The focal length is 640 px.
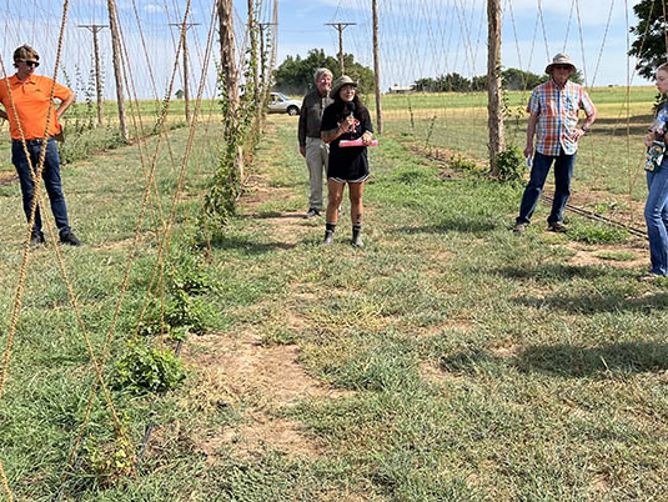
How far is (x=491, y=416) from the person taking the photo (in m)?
2.67

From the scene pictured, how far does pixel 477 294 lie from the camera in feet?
13.9

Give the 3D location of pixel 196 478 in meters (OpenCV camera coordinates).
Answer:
(-0.49, 0.82, 2.38)

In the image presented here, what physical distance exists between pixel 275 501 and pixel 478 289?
8.11 ft

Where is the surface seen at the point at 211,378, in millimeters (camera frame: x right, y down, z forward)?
(-589, 615, 3158)

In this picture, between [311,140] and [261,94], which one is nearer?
[311,140]

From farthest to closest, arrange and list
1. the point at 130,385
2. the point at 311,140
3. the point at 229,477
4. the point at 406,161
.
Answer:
the point at 406,161, the point at 311,140, the point at 130,385, the point at 229,477

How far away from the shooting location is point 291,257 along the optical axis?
524cm

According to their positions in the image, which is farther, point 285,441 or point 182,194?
point 182,194

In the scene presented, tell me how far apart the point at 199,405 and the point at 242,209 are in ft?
16.2

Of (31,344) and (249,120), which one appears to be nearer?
(31,344)

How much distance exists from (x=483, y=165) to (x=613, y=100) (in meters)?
46.6

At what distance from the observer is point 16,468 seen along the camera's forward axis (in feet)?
7.87

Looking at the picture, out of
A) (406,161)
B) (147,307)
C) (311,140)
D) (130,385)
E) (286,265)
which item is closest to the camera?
(130,385)

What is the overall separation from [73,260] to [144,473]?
3107 mm

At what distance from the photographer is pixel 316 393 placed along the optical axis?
301 cm

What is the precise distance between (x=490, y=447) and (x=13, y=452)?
1799mm

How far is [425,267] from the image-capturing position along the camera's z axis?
4.91 meters

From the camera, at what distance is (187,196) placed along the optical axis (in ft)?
28.2

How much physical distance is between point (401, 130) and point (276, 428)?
2083cm

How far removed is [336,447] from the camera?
8.34ft

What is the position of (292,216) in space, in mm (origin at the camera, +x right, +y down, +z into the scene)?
(-455, -389, 7106)

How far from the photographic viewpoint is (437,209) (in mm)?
7030
